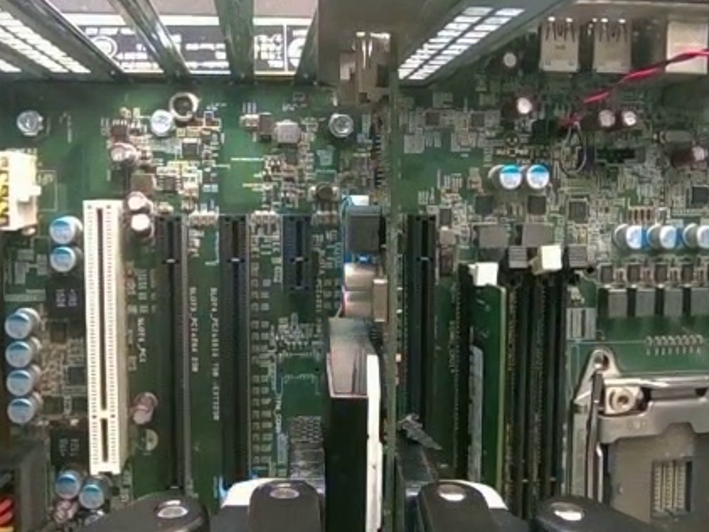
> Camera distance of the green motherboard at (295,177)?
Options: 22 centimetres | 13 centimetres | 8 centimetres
22 centimetres
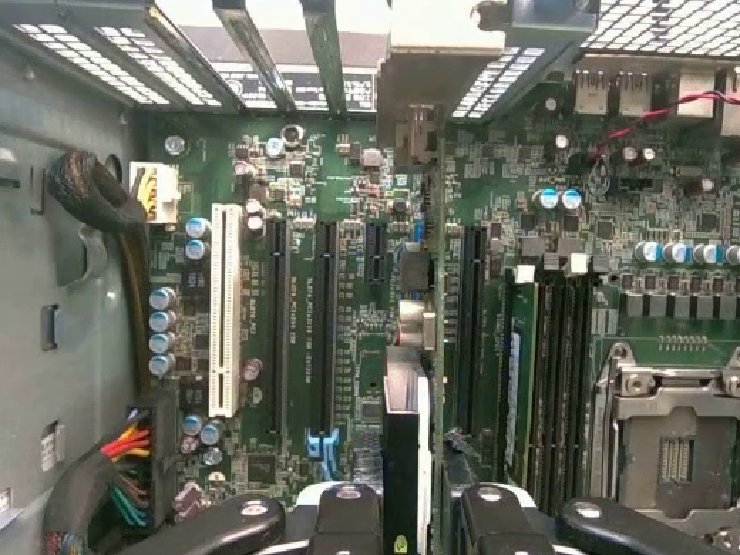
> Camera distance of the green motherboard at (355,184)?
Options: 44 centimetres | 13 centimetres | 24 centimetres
24 centimetres
